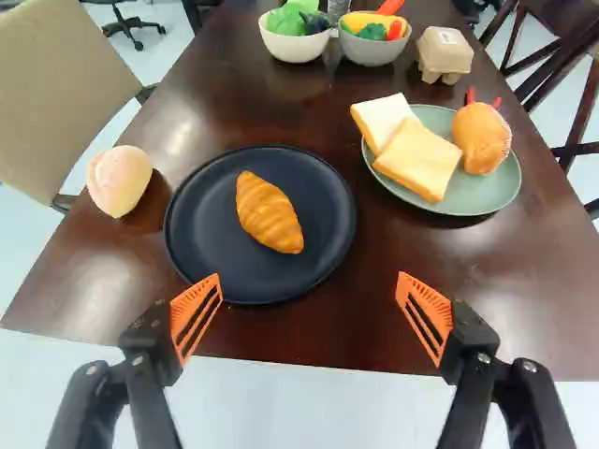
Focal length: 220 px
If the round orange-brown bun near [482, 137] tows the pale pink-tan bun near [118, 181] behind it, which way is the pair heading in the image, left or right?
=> right
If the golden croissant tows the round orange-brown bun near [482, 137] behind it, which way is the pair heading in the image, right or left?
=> left
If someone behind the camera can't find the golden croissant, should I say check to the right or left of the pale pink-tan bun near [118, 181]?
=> right
